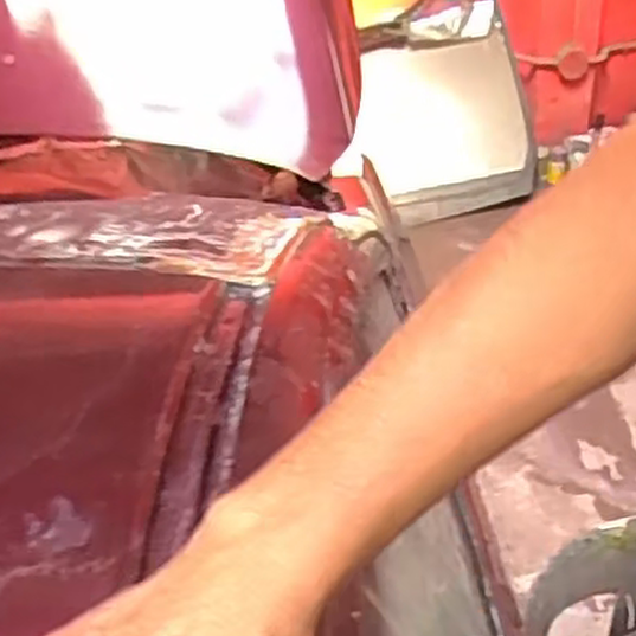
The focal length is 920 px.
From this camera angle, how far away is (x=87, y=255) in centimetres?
73.2

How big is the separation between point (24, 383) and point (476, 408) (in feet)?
0.976

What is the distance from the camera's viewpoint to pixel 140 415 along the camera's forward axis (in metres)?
0.510

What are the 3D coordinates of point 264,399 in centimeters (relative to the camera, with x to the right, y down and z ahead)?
(-3.0, 4.8, 53.6)

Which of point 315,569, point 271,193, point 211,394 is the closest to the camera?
point 315,569

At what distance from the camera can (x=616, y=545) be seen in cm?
123.1

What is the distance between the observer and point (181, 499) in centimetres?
48.0

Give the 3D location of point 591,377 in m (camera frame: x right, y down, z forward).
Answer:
(0.113, 0.025, 0.370)

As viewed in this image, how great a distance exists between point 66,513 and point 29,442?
0.067 metres

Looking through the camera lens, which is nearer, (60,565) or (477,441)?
(477,441)

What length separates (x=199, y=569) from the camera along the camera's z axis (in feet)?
1.135

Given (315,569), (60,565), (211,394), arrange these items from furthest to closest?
(211,394) → (60,565) → (315,569)

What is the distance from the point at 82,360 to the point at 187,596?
0.799ft

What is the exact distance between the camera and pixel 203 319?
62.8cm

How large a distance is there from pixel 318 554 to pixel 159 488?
0.516ft

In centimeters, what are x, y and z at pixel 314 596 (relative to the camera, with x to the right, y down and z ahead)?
(-0.1, 10.4, 33.7)

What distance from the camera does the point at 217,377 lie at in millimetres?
582

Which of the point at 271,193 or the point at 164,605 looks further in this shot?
the point at 271,193

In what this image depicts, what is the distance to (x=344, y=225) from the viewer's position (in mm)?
1106

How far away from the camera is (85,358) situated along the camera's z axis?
0.556 meters

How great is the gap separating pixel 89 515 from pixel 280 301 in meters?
0.249

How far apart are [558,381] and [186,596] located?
167 mm
